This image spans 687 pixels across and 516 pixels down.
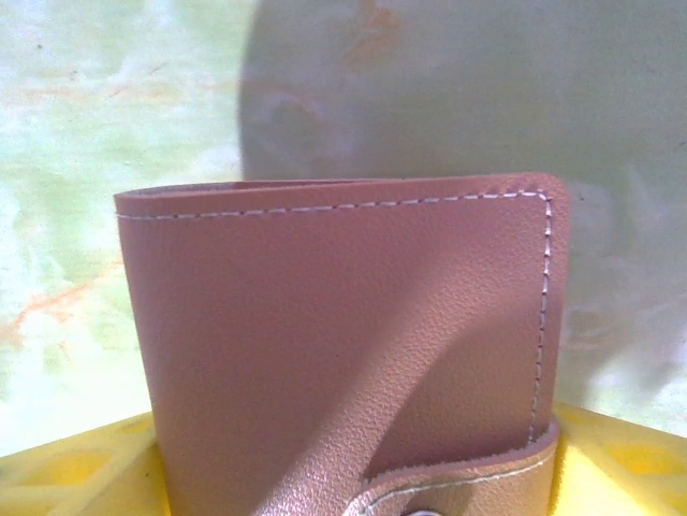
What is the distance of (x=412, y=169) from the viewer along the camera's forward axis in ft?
0.28

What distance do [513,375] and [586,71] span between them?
61 mm

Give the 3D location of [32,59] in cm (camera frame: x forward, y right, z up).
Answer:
(8.5, -6.5, 4.1)

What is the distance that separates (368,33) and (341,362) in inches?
2.47

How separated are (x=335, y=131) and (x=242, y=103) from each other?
20 mm

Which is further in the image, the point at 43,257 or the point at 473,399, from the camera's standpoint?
the point at 43,257

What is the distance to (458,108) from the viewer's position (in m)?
0.08

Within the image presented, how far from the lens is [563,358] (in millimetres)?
95

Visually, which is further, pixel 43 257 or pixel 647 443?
pixel 43 257

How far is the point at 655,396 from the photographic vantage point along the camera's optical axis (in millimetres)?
96

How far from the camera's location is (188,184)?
89 mm

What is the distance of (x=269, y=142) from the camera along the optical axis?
87 millimetres

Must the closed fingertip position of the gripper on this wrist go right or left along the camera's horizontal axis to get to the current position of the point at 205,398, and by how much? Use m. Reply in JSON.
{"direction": "left", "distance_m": 0.023}

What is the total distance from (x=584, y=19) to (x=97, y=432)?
4.75 inches

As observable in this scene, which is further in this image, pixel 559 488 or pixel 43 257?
pixel 43 257

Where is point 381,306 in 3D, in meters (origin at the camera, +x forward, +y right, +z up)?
(0.060, 0.005, -0.007)

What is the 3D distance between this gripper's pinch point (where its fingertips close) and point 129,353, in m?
0.06

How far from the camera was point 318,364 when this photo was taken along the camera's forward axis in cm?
6.1

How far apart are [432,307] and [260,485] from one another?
0.04m

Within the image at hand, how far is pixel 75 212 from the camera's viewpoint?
9.2 centimetres

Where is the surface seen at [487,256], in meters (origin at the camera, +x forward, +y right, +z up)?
(0.062, 0.021, 0.000)

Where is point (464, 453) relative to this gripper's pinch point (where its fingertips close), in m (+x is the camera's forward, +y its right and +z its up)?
(-0.027, 0.017, 0.006)

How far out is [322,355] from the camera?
0.200ft
